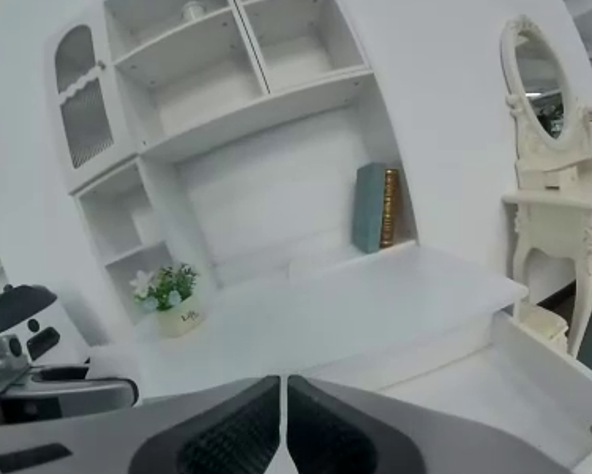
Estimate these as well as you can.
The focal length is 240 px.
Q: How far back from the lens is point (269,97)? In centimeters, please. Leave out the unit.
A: 58.3
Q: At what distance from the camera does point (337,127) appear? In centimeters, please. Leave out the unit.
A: 82.4
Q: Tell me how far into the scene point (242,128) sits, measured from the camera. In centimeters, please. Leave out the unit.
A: 73.7
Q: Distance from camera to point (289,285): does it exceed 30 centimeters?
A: yes
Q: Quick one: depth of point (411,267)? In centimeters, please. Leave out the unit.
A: 54.4
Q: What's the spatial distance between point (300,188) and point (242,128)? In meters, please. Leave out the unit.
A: 0.285
